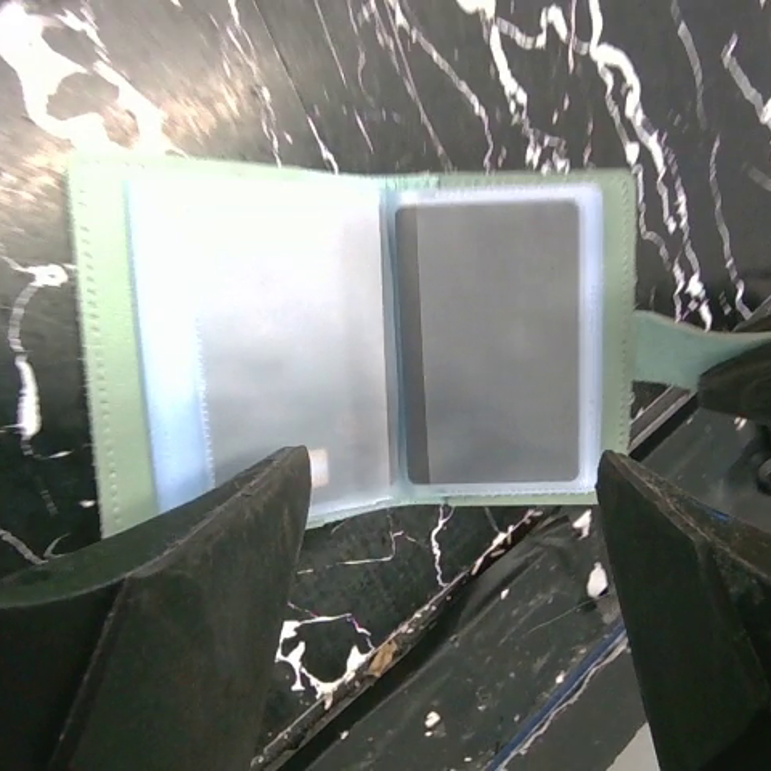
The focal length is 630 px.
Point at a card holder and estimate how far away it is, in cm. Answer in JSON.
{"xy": [428, 330], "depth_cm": 19.0}
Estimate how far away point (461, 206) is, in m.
0.185
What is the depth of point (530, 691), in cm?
26.0
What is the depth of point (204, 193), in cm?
16.5
